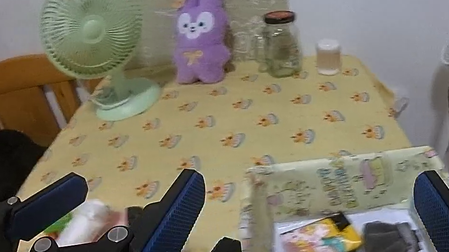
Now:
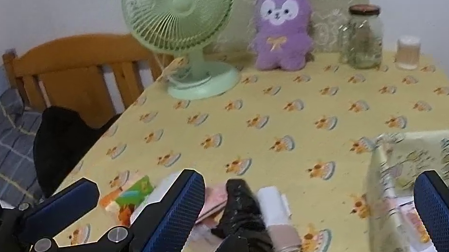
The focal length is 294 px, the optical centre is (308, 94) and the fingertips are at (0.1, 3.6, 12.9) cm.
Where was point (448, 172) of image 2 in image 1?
[335, 198]
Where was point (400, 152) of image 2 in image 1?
[275, 182]
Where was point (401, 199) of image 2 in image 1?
[283, 228]
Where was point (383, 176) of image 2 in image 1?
[243, 213]
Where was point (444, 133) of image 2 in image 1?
[322, 162]
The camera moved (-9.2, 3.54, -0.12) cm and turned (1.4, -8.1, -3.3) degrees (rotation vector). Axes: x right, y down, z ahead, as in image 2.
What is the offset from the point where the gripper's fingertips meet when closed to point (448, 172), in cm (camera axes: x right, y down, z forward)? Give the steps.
Same point in image 1: (335, 198)
Lens distortion: too large to triangulate
Depth ≈ 29.3 cm
Right of the camera ≈ 15.6 cm
Down from the camera ≈ 8.6 cm
Offset = (right, down, depth) - fingertips = (15.6, 8.6, 29.3) - (0.1, 3.6, 12.9) = (15.5, 5.0, 16.4) cm
Between the fingers? no
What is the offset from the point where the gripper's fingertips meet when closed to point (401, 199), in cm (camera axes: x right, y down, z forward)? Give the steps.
Same point in image 1: (283, 228)
Lens distortion: too large to triangulate
Depth ≈ 30.7 cm
Right of the camera ≈ 10.6 cm
Down from the camera ≈ 11.9 cm
Offset = (right, down, depth) - fingertips = (10.6, 11.9, 30.7) - (0.1, 3.6, 12.9) = (10.5, 8.3, 17.8) cm
Between the fingers? no
